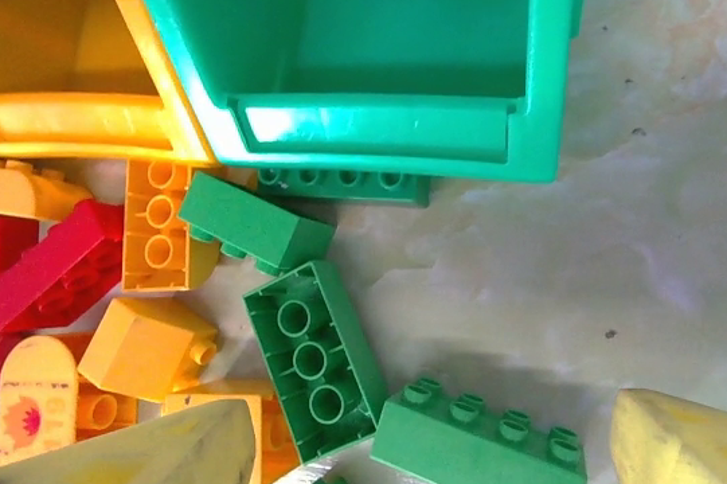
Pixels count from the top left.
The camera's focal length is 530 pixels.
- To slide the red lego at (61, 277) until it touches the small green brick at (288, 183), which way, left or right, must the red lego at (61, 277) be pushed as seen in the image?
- Right.
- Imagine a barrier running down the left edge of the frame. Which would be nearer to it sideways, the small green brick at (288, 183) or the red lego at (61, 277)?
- The red lego.
